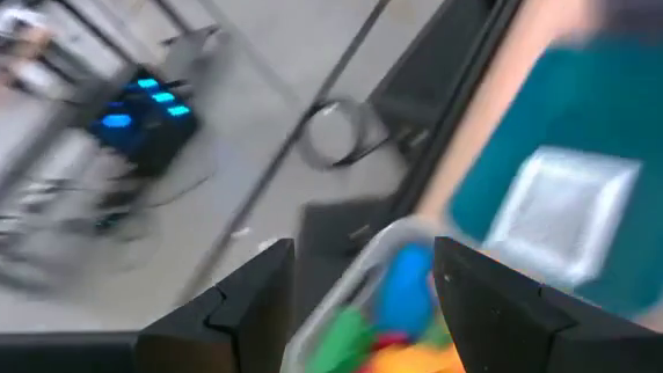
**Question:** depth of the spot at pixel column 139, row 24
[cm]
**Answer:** Depth: 274cm.

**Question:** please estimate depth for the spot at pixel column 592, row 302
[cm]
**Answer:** About 25cm.

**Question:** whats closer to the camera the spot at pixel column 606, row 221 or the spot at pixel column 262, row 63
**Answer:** The spot at pixel column 606, row 221 is closer to the camera.

